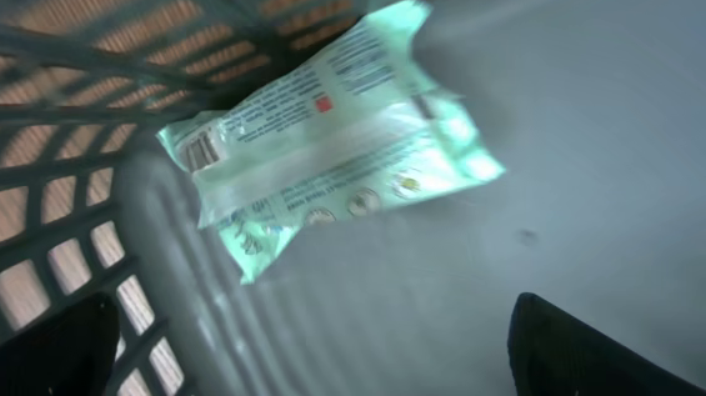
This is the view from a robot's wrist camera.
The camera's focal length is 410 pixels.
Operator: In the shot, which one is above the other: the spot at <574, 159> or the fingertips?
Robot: the spot at <574, 159>
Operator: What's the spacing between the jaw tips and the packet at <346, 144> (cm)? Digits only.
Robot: 7.7
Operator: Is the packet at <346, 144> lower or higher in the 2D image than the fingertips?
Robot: higher
